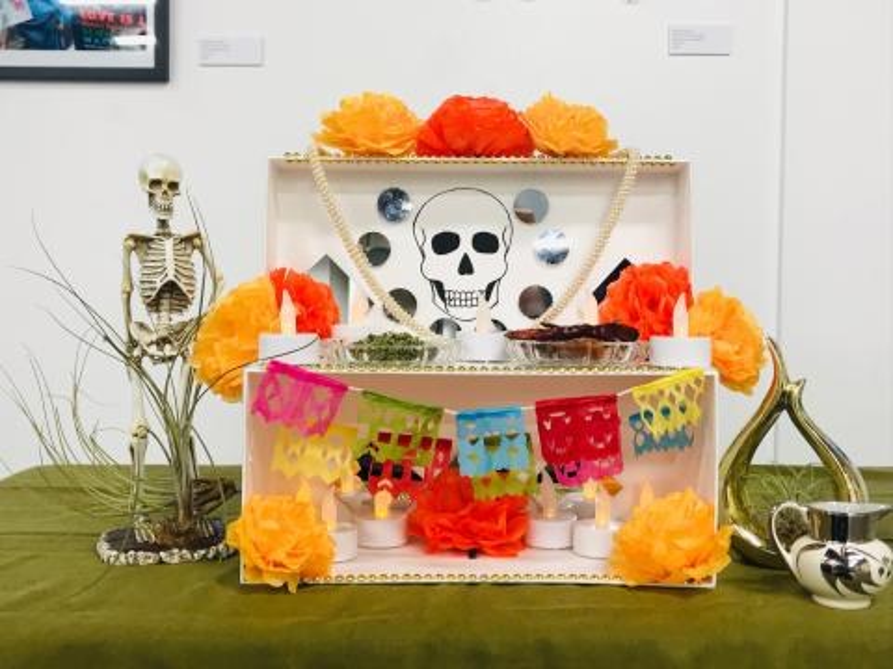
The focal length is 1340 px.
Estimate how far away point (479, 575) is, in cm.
89.1
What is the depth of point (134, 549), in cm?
91.8
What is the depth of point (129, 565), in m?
0.906
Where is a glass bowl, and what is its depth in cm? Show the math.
Pixel: (391, 354)
Edges: (324, 354), (456, 354)
Size in the image = 456 - 324 = 132 px
True size ~ 9.2 cm
Depth = focal length * true size / size in the image = 1340 * 9.2 / 132 = 93.4 cm
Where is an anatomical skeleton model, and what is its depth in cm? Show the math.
Pixel: (166, 335)
Edges: (155, 539), (162, 157)
Size in the image = sqrt((162 - 155)**2 + (539 - 157)**2) = 382 px
True size ~ 26.9 cm
Depth = focal length * true size / size in the image = 1340 * 26.9 / 382 = 94.4 cm
